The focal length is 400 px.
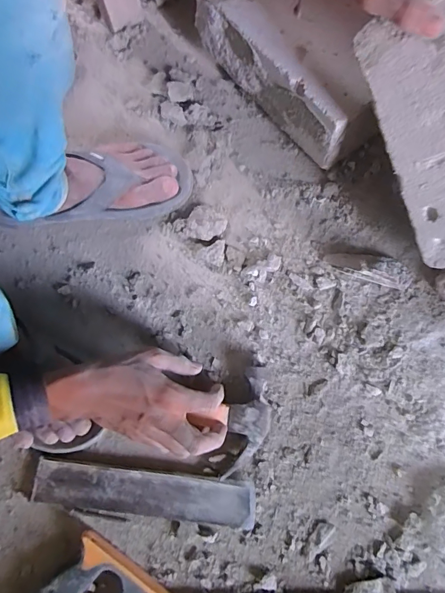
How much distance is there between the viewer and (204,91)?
612 mm

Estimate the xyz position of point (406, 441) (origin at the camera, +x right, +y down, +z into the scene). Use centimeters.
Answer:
(21.7, 16.9, 46.7)

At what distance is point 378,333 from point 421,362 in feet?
0.205

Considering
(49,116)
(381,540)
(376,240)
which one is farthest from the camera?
(376,240)

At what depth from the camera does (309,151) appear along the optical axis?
0.546m

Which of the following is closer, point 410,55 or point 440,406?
point 410,55

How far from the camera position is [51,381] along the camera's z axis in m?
0.408

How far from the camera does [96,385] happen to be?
421 mm

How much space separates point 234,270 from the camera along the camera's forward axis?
1.762 ft

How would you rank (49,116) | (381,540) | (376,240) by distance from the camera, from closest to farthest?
(49,116) → (381,540) → (376,240)

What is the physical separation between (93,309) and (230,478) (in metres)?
0.272

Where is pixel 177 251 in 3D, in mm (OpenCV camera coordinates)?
(-59, -62, 554)

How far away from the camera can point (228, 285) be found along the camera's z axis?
21.09 inches

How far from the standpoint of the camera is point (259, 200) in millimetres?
561

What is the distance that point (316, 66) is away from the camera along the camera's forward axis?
47.5 cm

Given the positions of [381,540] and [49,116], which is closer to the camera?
[49,116]

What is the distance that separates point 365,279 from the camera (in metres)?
0.513

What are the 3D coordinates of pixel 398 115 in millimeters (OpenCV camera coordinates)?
(180, -186, 389)

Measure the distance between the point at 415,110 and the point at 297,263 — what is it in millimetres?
228

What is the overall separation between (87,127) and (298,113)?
0.329 meters

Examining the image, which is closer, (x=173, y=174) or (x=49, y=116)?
(x=49, y=116)

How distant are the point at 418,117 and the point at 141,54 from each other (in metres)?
0.471

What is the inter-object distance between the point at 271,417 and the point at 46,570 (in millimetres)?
285
